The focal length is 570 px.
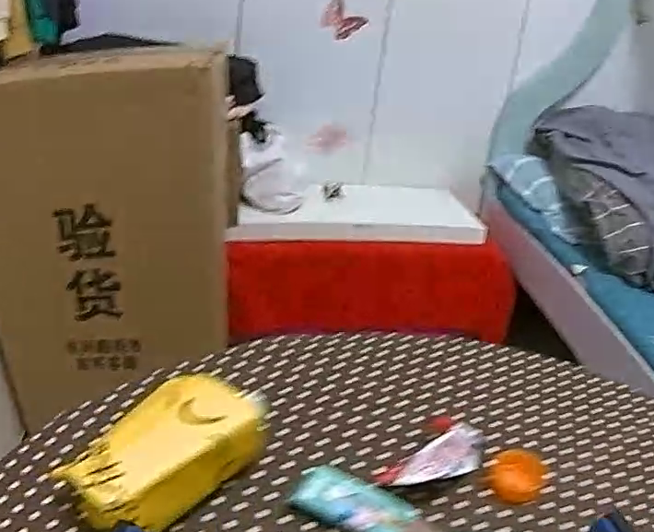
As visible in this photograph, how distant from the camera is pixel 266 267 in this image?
4.456 feet

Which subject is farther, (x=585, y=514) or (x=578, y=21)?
(x=578, y=21)

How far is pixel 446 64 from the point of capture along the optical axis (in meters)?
1.546

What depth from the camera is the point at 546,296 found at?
4.390 feet

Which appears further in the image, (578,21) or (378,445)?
(578,21)

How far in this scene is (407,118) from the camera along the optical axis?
63.49 inches

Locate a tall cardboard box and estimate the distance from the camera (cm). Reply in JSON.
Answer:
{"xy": [94, 221], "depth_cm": 89.1}

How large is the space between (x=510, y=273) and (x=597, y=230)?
1.061 feet

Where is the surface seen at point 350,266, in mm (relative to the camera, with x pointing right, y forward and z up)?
(57, 1393, -2)

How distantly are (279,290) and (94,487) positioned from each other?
3.895ft

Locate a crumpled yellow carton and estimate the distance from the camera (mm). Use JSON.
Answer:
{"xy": [164, 456], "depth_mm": 227}

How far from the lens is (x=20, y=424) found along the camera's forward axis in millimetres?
1056

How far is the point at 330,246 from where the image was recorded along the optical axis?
4.519 ft

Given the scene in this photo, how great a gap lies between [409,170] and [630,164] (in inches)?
26.05

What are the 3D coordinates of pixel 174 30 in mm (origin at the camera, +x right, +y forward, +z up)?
(-412, 1407, 647)

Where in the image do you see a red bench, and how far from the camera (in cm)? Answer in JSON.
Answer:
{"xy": [366, 286], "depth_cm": 142.4}

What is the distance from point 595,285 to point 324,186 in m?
0.804

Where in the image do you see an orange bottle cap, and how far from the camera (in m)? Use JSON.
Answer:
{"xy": [515, 476], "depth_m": 0.273}

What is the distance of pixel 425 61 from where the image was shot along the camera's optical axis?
1.538 meters

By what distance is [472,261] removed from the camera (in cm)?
143.3

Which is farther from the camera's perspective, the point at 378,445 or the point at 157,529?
the point at 378,445
